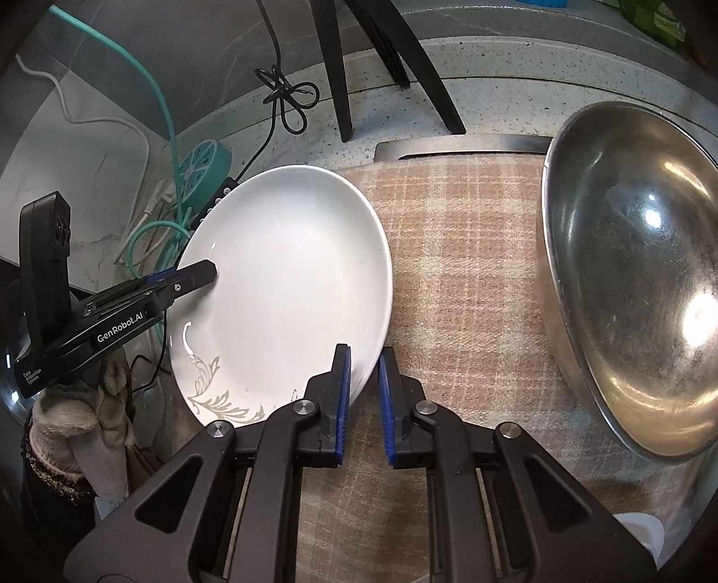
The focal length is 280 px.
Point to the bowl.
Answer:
(637, 278)

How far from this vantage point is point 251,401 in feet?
0.51

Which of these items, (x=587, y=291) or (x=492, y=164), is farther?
(x=492, y=164)

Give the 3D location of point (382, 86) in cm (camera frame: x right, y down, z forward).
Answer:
(2.4, -21.9, 25.1)

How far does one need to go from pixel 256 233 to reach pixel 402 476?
0.18 metres

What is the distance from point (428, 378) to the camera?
132 mm

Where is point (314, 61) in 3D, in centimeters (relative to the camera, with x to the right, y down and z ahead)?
(-5.1, -24.9, 23.2)

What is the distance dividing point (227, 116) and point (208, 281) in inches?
10.68

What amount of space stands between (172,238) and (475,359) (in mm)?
377

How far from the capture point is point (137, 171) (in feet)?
1.05

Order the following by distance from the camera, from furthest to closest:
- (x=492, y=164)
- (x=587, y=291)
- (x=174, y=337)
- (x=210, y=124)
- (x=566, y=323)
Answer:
(x=210, y=124) → (x=174, y=337) → (x=492, y=164) → (x=587, y=291) → (x=566, y=323)

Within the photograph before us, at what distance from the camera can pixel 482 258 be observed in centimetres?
13.8

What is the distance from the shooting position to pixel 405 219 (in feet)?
0.53

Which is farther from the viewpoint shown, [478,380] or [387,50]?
[387,50]

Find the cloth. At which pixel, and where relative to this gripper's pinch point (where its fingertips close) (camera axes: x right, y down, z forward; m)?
[467, 278], offset (0.055, -0.039, 0.009)

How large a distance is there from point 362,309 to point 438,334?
4.1 cm

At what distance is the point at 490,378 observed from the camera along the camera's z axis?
120 millimetres

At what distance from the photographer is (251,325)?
0.588 ft

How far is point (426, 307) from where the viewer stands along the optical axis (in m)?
0.14
